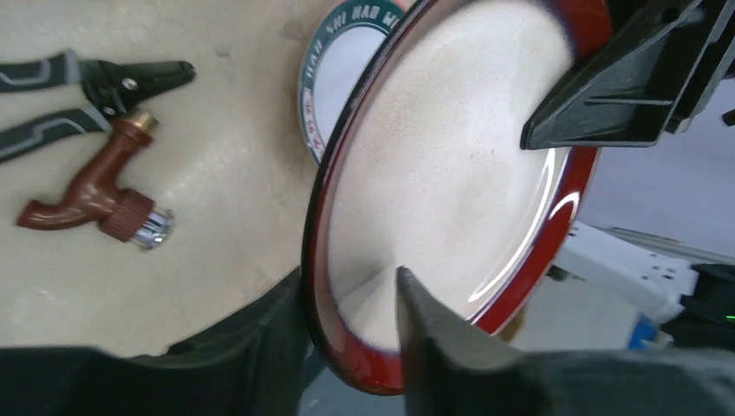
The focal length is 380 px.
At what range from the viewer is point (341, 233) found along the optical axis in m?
0.128

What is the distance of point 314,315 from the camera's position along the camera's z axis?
121 millimetres

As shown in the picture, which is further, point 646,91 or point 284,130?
point 284,130

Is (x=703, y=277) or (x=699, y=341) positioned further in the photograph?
(x=703, y=277)

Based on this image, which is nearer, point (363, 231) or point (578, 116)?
point (363, 231)

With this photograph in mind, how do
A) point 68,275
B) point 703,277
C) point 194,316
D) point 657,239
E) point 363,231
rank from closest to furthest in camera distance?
point 363,231 < point 68,275 < point 194,316 < point 703,277 < point 657,239

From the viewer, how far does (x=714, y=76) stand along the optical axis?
0.186 meters

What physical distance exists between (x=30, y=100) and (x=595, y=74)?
1.091ft

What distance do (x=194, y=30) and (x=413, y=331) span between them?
31.6 cm

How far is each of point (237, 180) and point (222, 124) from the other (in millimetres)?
54

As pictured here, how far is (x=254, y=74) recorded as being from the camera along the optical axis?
1.141ft

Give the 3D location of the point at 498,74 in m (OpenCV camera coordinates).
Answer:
(0.053, -0.057, 0.156)

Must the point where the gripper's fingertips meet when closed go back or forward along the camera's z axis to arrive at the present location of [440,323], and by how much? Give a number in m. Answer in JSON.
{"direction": "back", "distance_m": 0.062}

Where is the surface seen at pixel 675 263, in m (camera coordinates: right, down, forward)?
(0.338, 0.059, 0.413)

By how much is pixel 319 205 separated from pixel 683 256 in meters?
0.798

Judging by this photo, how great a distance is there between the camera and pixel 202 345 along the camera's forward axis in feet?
0.240

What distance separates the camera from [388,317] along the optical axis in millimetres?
165

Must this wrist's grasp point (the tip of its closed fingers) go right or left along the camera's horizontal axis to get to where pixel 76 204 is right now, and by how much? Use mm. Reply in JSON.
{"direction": "left", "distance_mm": 196}

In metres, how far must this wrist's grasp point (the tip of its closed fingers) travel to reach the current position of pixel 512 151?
0.104

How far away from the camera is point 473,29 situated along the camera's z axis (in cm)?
13.3

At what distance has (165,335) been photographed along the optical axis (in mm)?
342

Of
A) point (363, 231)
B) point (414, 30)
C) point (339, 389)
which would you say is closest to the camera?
point (414, 30)

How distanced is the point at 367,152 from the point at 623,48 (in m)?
0.141

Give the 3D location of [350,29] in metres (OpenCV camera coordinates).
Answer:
(-0.022, -0.179, 0.371)

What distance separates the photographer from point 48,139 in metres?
0.243

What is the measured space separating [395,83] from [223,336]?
89 millimetres

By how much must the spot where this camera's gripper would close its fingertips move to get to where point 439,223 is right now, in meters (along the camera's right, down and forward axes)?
(0.038, -0.018, 0.023)
